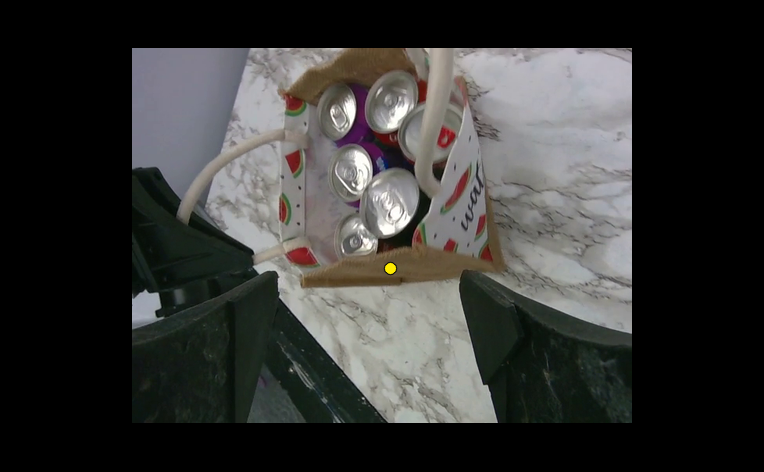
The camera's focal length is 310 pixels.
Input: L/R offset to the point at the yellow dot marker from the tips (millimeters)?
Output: Probably 13 mm right.
